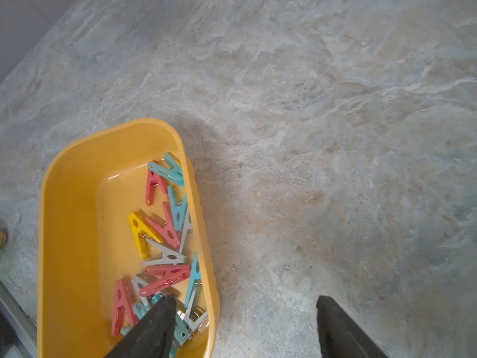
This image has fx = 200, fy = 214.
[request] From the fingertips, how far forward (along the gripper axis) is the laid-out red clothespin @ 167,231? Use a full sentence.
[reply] The approach depth from the fingertips to the laid-out red clothespin @ 167,231 is about 13.3 centimetres.
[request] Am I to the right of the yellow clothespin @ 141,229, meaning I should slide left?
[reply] yep
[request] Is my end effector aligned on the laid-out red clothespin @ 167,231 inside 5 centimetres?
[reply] nope
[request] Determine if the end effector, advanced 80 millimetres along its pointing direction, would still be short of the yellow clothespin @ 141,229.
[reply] yep
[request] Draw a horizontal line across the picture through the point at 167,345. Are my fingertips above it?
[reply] Yep.
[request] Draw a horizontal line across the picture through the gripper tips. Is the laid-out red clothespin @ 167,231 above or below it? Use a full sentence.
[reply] The laid-out red clothespin @ 167,231 appears above the gripper tips in the picture.
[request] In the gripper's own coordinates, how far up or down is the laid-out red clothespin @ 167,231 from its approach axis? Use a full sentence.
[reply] The up/down move of the end effector in its own frame that lines it up with the laid-out red clothespin @ 167,231 is 6.3 centimetres down.
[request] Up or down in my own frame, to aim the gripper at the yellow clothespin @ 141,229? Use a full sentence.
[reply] To aim directly at the yellow clothespin @ 141,229, the end effector must shift, in its own frame, down.
